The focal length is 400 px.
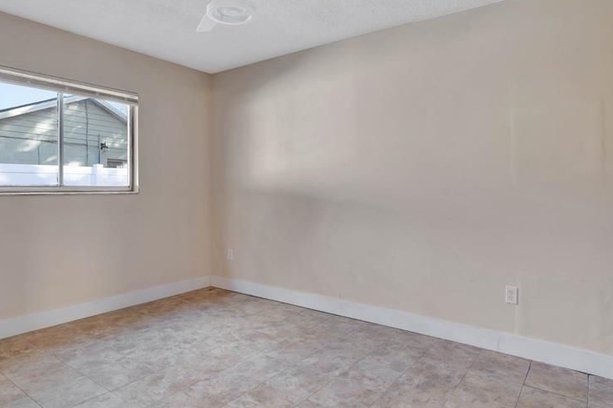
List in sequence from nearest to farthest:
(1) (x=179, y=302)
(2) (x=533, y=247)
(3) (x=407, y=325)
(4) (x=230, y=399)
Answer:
(4) (x=230, y=399)
(2) (x=533, y=247)
(3) (x=407, y=325)
(1) (x=179, y=302)

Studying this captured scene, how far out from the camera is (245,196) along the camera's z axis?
449 cm

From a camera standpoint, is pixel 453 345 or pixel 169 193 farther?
pixel 169 193

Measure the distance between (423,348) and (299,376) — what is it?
100 centimetres

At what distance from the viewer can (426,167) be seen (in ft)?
10.7

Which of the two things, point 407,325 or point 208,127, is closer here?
point 407,325

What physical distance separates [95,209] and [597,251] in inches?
158

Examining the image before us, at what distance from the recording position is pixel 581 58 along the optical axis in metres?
2.61

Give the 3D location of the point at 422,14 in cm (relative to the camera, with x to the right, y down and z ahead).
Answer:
(92, -151, 312)

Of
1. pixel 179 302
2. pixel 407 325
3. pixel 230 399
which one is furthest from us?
pixel 179 302

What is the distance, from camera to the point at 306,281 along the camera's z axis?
4016 millimetres

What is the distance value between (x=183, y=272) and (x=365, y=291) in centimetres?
213

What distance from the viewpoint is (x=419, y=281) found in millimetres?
3310

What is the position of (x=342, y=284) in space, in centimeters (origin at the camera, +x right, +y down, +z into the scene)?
(33, 75, 376)

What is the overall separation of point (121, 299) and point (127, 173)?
1266 millimetres

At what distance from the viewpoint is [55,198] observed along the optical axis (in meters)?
3.39

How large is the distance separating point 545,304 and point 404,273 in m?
1.01

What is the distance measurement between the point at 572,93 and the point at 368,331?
7.50ft

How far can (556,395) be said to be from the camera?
2359 millimetres

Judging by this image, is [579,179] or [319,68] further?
[319,68]

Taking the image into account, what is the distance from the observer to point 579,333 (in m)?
2.68

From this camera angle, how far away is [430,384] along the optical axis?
246 cm

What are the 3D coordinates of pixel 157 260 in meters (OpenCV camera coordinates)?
(-1.61, 0.60, 4.23)
